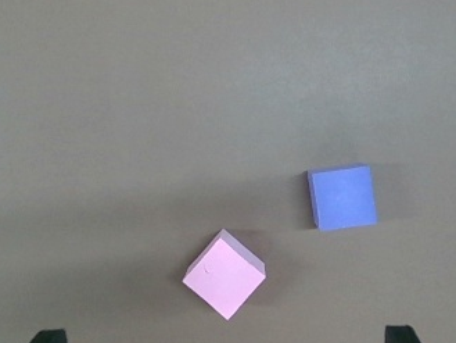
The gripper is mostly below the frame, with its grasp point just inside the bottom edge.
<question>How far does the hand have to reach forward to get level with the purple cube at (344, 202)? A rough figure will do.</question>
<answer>375 mm</answer>
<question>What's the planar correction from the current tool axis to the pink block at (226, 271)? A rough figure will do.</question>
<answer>22 mm left and 116 mm down</answer>
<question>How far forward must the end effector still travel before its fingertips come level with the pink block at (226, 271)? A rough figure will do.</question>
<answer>372 mm</answer>
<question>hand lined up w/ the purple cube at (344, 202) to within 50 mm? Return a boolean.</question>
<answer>false</answer>
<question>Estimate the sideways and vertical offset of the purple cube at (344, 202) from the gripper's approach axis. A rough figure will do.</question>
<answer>97 mm right and 46 mm down</answer>
